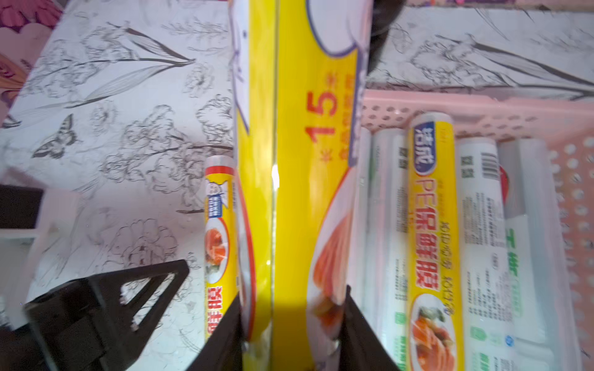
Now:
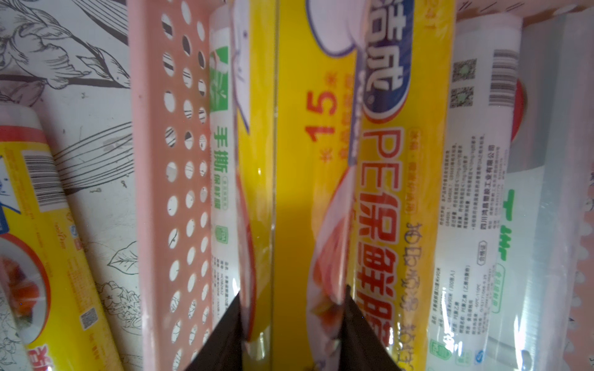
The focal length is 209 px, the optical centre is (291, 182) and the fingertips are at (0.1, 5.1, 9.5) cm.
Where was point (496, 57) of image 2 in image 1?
[483, 156]
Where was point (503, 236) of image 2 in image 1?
[512, 259]
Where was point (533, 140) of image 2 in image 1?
[517, 202]
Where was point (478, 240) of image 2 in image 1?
[491, 252]
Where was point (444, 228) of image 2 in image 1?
[468, 245]
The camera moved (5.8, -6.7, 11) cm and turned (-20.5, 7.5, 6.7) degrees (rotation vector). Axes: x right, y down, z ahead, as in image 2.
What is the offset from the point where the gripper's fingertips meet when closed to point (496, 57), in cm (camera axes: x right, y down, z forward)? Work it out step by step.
In image 1: (483, 156)
Lens distortion: small
Without the rotation = (483, 156) rotated by (20.5, -7.5, -6.7) degrees = (450, 58)
Shift in x = 450 - 496 = -46 px
Pixels from centre = 450 - 291 = 159 px
Depth = (focal length × move right - pixels from centre × move ahead) / shift = (209 × 5.8 - 159 × 11) / (-46) = (1212.2 - 1749) / (-46) = -536.8 / (-46) = 11.7 cm
Right of the camera ≈ 11.5 cm
Down from the camera ≈ -6.5 cm
Offset = (right, down, depth) - fingertips = (11.5, -6.5, 11.7) - (0.1, 5.1, 9.5) = (11.4, -11.6, 2.2) cm
Between the fingers? no
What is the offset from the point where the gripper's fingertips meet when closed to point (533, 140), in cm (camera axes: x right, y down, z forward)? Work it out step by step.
In image 1: (517, 202)
Lens distortion: small
Without the rotation = (517, 202) rotated by (20.5, -7.5, -6.7) degrees = (470, 104)
Shift in x = 470 - 533 = -63 px
Pixels from centre = 470 - 291 = 179 px
Depth = (focal length × move right - pixels from centre × move ahead) / shift = (209 × 5.8 - 179 × 11) / (-63) = (1212.2 - 1969) / (-63) = -756.8 / (-63) = 12.0 cm
Right of the camera ≈ 14.0 cm
Down from the camera ≈ -2.2 cm
Offset = (right, down, depth) - fingertips = (14.0, -2.2, 12.0) - (0.1, 5.1, 9.5) = (13.9, -7.3, 2.5) cm
Between the fingers? no
